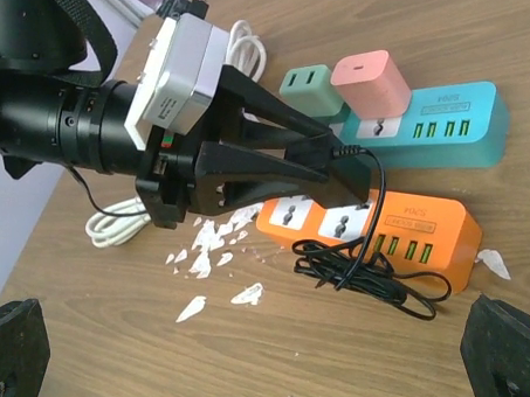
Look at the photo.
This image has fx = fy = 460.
### If the gripper ignored the item closer to the image's top edge, which of the plug at (305,90) or the orange socket strip at (425,232) would it pick?
The orange socket strip

### In a sideways sweep starting at the far left edge of the camera view, does the gripper line up with the orange socket strip at (425,232) after or before its current spot?
After

### When the orange socket strip at (425,232) and the plug at (305,90) are slid together sideways, which edge of the orange socket strip at (425,232) makes contact, right or left?
Left

